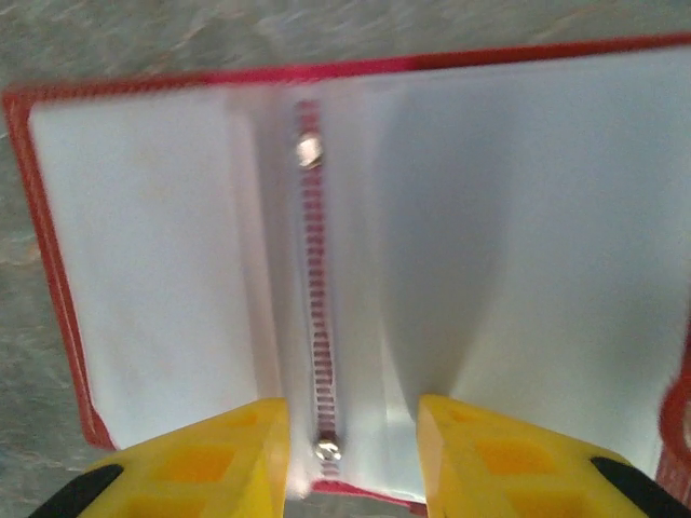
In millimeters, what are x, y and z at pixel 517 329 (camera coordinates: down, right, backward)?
(15, 34, -85)

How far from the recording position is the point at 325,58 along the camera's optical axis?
0.08 metres

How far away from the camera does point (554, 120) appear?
0.07 metres

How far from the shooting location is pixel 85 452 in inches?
5.80

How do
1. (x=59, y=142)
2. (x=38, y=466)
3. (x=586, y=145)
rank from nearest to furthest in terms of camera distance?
1. (x=586, y=145)
2. (x=59, y=142)
3. (x=38, y=466)

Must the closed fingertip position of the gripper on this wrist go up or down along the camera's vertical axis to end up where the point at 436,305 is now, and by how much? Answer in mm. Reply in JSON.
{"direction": "up", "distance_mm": 25}

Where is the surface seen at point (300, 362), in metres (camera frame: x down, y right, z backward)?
(0.026, -0.012, -0.101)

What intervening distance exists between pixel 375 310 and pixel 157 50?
0.07 meters

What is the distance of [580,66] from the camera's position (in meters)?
0.07

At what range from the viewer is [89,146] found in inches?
4.02

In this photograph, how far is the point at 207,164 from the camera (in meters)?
0.09

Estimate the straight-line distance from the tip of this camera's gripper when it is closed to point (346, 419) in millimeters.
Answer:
10

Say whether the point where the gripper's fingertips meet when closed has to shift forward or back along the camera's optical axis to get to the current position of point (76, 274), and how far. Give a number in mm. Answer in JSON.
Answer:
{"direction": "forward", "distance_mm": 23}

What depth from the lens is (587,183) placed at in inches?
2.92

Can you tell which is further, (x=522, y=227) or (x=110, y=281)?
(x=110, y=281)

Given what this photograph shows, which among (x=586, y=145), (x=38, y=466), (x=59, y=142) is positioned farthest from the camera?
(x=38, y=466)

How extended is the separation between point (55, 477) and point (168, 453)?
0.430 feet

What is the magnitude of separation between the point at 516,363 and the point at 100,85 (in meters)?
0.11

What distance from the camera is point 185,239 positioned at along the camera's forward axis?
0.331 ft

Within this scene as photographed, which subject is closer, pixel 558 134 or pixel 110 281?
pixel 558 134

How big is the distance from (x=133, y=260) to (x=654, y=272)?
11.5cm

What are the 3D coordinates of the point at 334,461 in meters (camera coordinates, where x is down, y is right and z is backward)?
(0.053, -0.004, -0.107)

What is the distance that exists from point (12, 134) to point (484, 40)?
0.394 feet

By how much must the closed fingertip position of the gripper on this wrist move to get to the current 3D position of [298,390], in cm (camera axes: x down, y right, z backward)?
(-0.2, -1.3, -1.0)

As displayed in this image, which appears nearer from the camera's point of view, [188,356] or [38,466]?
[188,356]

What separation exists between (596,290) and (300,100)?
6.8 centimetres

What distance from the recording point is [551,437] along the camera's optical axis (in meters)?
0.07
